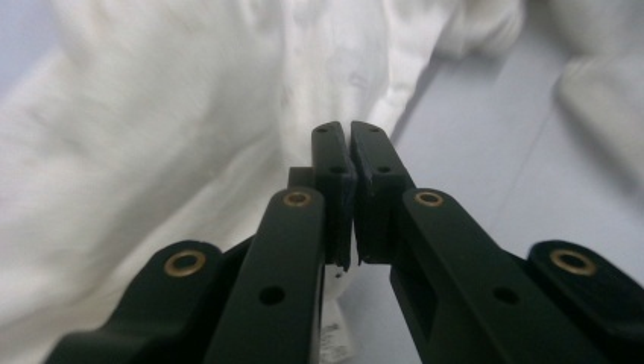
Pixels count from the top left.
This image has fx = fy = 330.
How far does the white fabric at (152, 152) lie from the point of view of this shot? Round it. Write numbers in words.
five inches
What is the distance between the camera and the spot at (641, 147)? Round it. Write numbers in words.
six inches
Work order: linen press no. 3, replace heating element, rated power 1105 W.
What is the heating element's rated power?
The heating element is rated at 1105 W.
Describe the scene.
A dark gripper with two closed fingers points toward crumpled white fabric on a pale surface. A small printed tag shows near the bottom, and more blurry white material is visible at the upper right.
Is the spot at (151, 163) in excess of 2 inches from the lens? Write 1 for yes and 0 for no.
1
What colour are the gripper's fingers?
Black
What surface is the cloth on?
A smooth, pale grey surface
